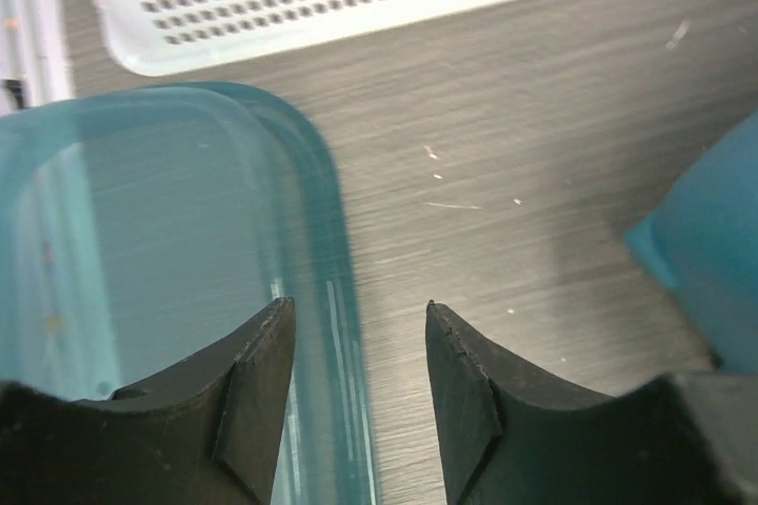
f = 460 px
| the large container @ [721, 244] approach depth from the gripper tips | 0.039 m |
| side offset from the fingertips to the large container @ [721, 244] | 0.148 m to the right |
